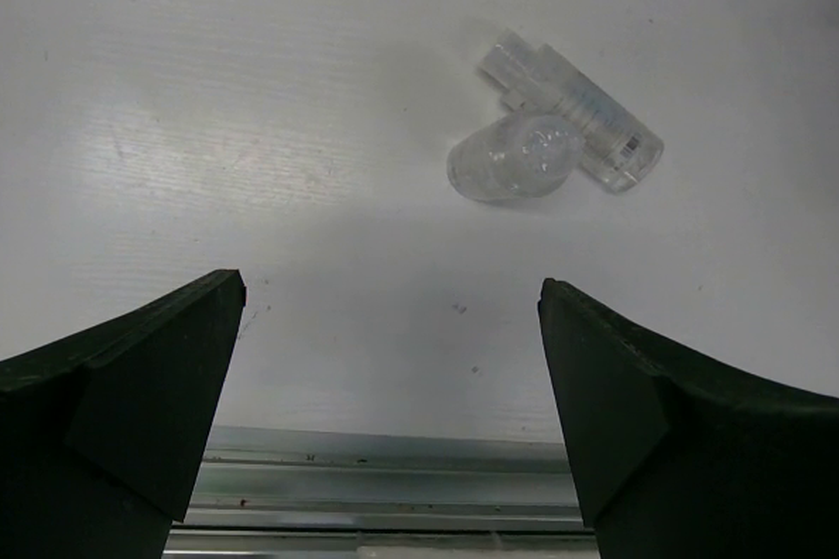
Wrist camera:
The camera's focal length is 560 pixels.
[request] How far forward is the metal rail, measured from the fingertips along where the gripper points? Answer in a sentence.
[reply] Moving straight along its axis, the tool tip reaches the level of the metal rail after 0.025 metres.
[request] Lateral shift needed to align the end effector with the metal rail? Answer in a sentence.
[reply] Measured sideways from the fingers, the position of the metal rail is 0.012 metres left.
[request] Are the gripper and the rounded vial aligned to within 0.05 metres?
[reply] Nope.
[request] Along the gripper's pointing direction, would the rounded vial lie beyond a 0.2 metres advance?
[reply] Nope.
